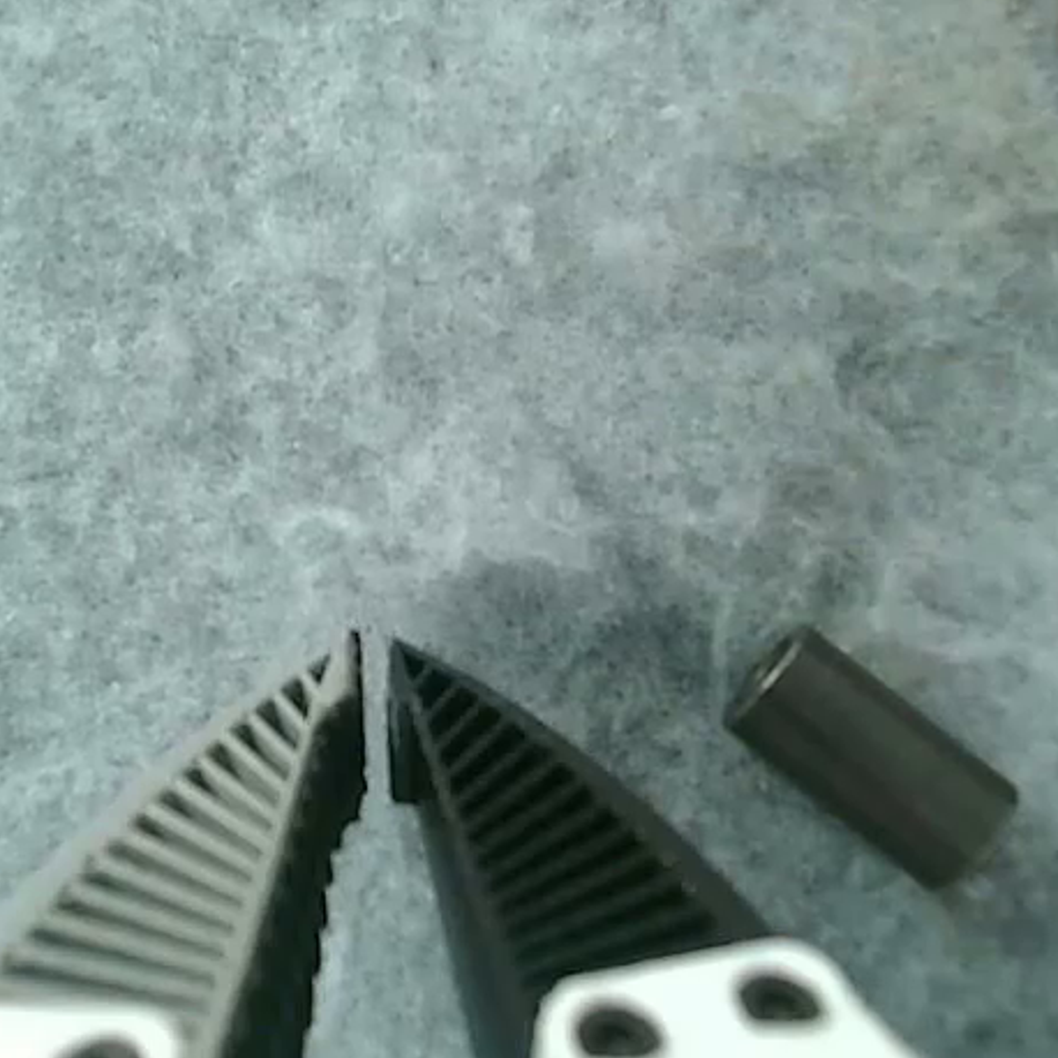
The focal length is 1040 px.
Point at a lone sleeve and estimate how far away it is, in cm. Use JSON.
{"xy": [872, 758], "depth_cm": 12.7}
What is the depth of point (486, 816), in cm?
9.9
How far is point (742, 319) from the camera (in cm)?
15.0
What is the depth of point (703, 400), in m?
0.149
